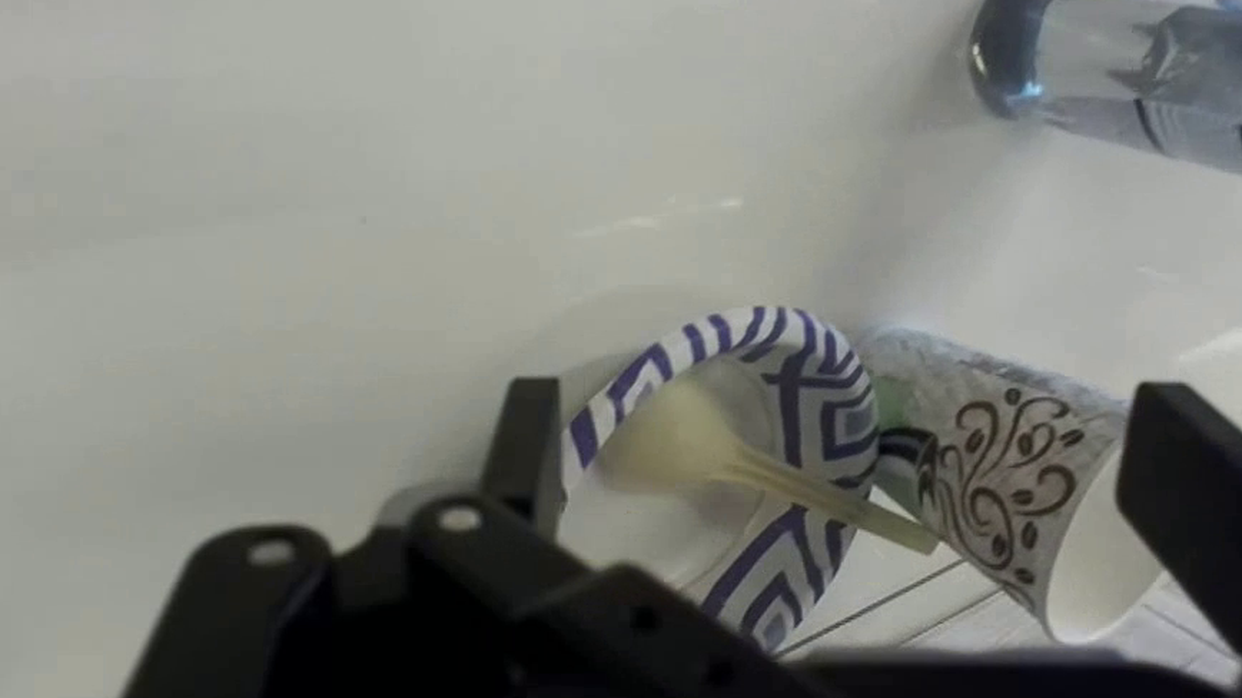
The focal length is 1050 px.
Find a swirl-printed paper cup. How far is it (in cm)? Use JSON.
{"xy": [1002, 435], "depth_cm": 34.3}
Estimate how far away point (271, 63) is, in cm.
24.5
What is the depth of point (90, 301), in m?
0.241
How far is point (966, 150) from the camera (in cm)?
40.4
